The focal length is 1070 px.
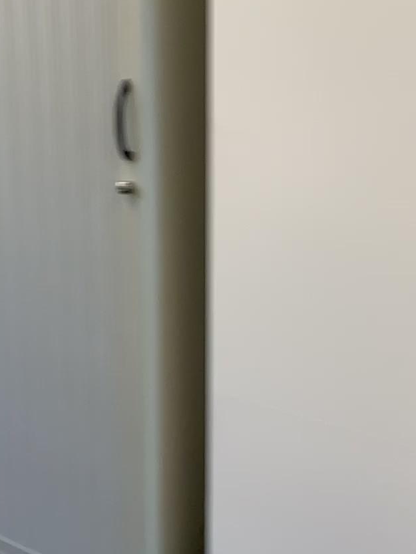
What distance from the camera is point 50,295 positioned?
2.21 meters

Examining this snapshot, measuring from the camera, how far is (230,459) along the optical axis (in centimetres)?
208

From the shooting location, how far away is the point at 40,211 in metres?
2.15

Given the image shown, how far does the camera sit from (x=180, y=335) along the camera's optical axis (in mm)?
2216

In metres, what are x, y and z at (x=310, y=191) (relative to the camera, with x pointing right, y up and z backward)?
(0.17, 0.15, -1.80)

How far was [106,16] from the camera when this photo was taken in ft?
6.19

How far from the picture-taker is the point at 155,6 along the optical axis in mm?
1896

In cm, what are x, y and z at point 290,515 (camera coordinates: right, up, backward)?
(16, -44, -206)

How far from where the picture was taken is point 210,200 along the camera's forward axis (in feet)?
6.34

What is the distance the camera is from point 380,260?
1778mm

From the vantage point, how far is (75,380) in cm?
225
